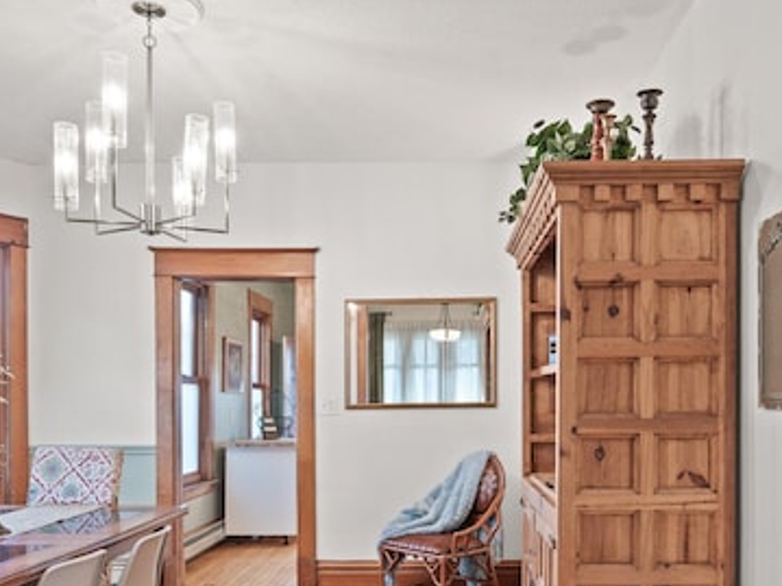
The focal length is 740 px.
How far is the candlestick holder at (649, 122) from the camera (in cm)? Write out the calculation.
Opposite edges: (650, 87), (649, 160)
True size ≈ 25.5 cm
Size in the image = sqrt((650 - 649)^2 + (160 - 87)^2) = 73 px
Depth = focal length * true size / size in the image = 740 * 25.5 / 73 = 258.5 cm
